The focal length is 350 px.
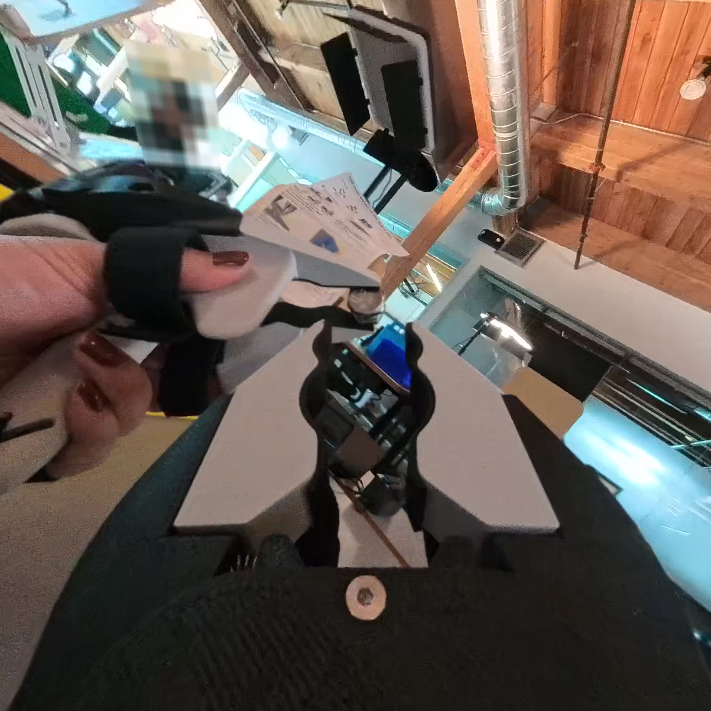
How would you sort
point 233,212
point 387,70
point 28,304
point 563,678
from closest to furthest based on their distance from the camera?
point 563,678 < point 28,304 < point 233,212 < point 387,70

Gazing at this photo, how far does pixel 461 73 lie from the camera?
2692mm

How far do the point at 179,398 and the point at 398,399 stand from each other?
206.2 centimetres

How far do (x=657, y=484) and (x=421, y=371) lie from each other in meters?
4.115

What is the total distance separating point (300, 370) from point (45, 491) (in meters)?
0.254

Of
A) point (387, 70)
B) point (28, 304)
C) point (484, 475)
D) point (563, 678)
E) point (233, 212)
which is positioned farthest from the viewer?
point (387, 70)

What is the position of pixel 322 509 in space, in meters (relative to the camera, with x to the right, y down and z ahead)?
(-0.040, 0.189, 0.430)

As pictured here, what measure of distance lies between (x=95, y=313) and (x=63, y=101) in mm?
1040

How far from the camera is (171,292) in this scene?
0.120m

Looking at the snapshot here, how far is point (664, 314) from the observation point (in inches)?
128.30

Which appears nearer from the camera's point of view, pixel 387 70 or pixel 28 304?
pixel 28 304

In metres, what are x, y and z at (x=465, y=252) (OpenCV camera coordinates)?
(1.397, -1.297, 4.360)

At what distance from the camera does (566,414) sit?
1.520m

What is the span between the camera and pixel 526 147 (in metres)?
2.612

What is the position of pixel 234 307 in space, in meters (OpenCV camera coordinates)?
(-0.045, -0.018, 0.133)

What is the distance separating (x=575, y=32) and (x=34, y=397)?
11.885ft

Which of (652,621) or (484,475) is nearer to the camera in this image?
(652,621)

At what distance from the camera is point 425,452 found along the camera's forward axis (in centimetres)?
7.7

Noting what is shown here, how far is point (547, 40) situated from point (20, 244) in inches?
146.75

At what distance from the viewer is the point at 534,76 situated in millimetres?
2759

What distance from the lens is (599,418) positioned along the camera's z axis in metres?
3.333

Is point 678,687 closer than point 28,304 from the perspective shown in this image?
Yes

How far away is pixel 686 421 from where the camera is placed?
10.083ft
